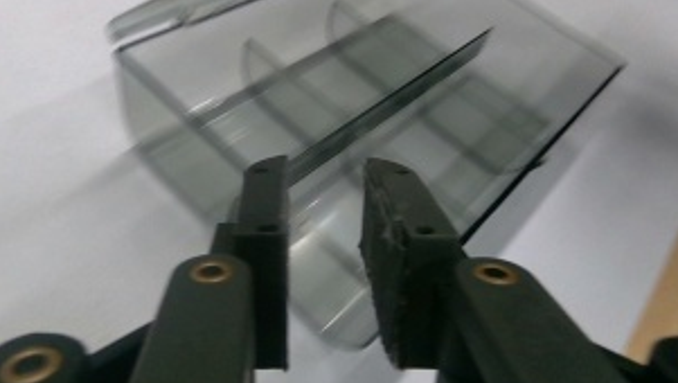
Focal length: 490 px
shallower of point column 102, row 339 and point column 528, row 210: Point column 102, row 339
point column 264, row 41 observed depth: 225 mm
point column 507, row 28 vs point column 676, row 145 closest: Point column 507, row 28
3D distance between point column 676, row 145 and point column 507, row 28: 126 mm
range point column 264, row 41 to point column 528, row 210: 142 mm
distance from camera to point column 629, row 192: 257 mm
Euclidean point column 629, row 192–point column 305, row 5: 184 mm
